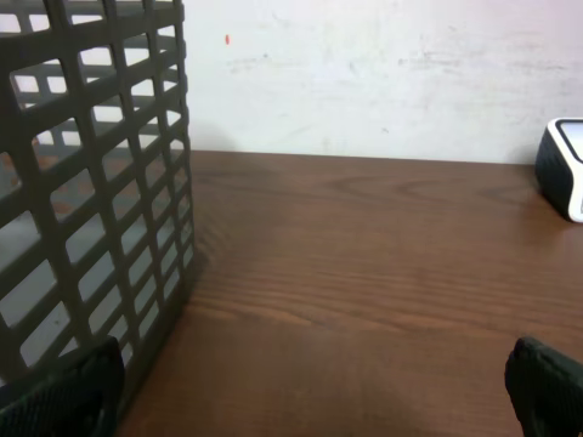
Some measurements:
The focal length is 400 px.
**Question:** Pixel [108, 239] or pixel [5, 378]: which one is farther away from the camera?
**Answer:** Pixel [108, 239].

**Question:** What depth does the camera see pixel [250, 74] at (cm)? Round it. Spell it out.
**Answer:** Fifty-eight centimetres.

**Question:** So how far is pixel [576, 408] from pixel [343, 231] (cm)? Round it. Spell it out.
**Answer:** Thirty-seven centimetres.

